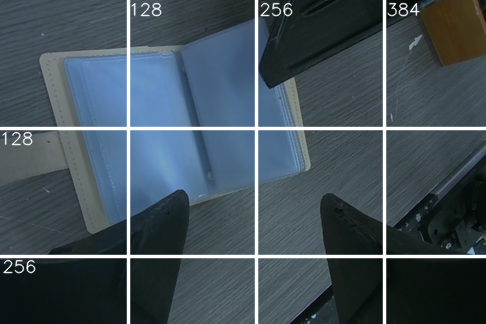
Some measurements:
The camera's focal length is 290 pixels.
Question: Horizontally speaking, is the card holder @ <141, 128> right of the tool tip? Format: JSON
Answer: {"estimate": false}

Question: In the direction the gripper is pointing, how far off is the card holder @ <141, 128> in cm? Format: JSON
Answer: {"estimate_cm": 5}

